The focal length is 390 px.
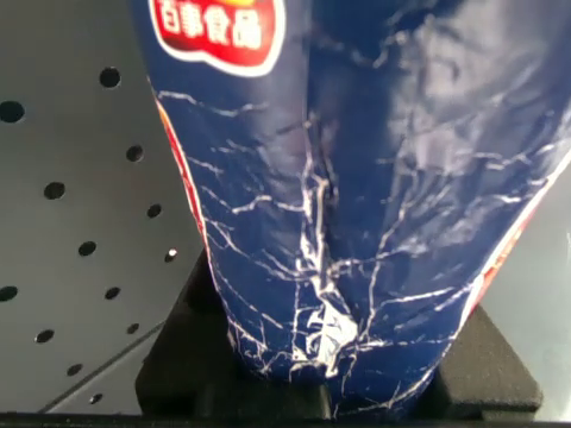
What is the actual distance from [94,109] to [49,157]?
0.02 m

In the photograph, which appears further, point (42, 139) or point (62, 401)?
point (62, 401)

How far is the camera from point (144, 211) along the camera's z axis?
0.455ft

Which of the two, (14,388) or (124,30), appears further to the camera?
(14,388)

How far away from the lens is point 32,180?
10.5 cm

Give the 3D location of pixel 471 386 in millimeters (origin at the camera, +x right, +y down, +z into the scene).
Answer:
(33, 31, 69)

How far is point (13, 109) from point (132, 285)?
3.17 inches

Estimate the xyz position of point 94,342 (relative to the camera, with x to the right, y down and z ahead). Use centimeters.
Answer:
(-7.6, 5.2, 15.3)

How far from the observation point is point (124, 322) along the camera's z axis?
0.16 metres

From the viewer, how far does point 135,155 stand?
12.5cm

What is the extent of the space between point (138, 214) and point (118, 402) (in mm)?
107

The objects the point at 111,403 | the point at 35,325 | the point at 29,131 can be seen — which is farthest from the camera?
the point at 111,403

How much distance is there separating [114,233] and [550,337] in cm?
26.4

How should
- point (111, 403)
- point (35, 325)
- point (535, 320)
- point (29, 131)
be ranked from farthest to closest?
1. point (535, 320)
2. point (111, 403)
3. point (35, 325)
4. point (29, 131)

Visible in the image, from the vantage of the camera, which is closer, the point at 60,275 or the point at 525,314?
the point at 60,275

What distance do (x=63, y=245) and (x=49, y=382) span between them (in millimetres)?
63

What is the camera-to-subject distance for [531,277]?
281 mm

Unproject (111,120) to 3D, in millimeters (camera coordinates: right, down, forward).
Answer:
(-51, -27, 113)

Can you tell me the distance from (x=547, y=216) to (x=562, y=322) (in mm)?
110

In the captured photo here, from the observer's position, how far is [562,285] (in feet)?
0.91

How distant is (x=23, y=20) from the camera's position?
86 millimetres

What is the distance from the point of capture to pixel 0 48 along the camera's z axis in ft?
0.28

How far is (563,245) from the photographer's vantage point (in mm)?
306
